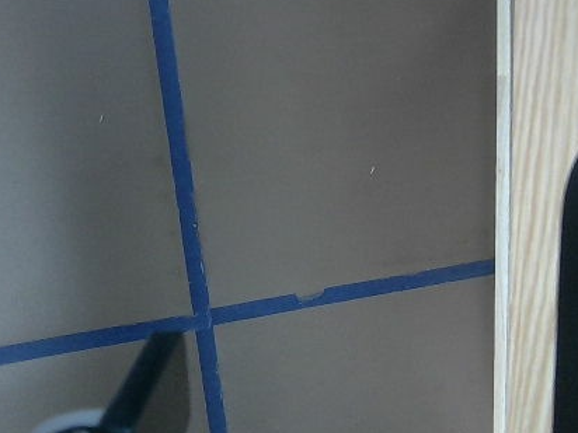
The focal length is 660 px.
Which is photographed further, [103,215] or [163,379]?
[103,215]

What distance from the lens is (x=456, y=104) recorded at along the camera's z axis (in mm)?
375

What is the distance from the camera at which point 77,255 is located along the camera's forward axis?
357 millimetres

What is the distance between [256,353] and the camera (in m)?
0.383

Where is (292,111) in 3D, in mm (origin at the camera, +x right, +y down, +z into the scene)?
(2, -58, 360)

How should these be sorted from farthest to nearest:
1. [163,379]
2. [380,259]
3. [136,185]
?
[380,259] → [136,185] → [163,379]

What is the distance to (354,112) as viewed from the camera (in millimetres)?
366

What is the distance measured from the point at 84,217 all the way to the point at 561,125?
0.788 feet

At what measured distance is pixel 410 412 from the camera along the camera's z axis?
1.336ft

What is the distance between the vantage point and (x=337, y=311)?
1.269 ft

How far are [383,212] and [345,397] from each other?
0.115 metres

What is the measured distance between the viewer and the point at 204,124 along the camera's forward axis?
354 millimetres

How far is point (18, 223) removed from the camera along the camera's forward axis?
34.9 cm

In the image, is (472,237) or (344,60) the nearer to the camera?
(344,60)

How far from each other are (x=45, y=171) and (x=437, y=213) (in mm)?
217

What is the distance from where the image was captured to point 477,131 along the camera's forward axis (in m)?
0.380

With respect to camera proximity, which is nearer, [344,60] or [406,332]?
[344,60]

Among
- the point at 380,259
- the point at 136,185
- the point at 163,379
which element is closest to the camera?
the point at 163,379

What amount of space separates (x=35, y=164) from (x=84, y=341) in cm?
9.8

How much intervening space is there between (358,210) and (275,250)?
0.052 m

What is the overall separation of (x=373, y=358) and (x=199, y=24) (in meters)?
0.216

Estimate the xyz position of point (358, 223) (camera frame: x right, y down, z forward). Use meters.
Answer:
(0.040, 0.004, 0.378)

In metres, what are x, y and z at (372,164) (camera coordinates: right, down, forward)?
(0.048, -0.030, 0.373)
